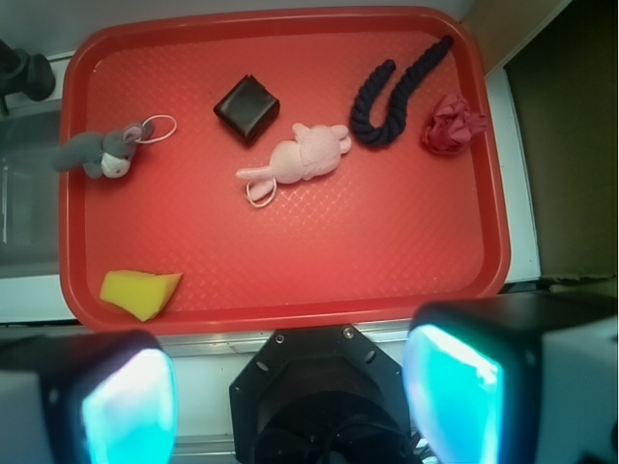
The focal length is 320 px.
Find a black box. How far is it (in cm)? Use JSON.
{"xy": [247, 107], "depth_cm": 28.2}
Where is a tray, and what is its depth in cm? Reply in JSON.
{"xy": [387, 251], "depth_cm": 29.7}
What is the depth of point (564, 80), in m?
0.253
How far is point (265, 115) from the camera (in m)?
0.284
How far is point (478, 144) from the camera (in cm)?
29.9
